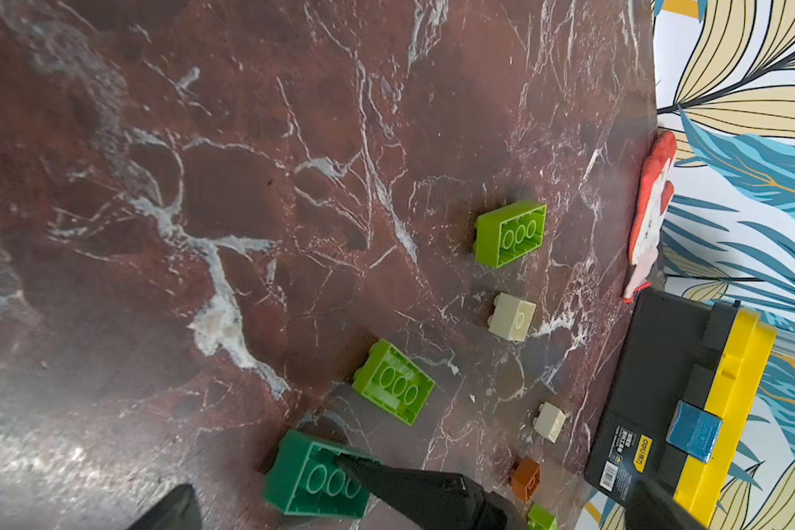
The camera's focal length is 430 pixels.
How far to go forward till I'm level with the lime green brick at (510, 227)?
22.4 cm.

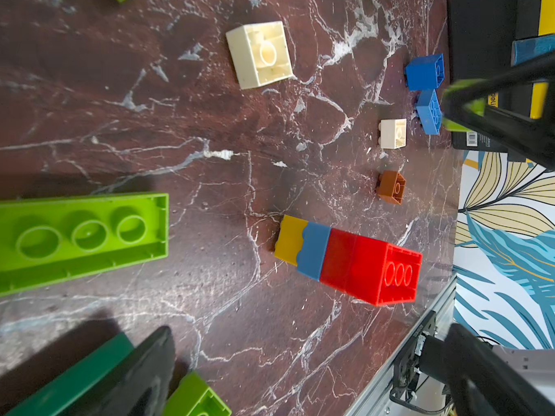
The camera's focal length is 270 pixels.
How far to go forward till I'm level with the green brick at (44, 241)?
2.7 cm.

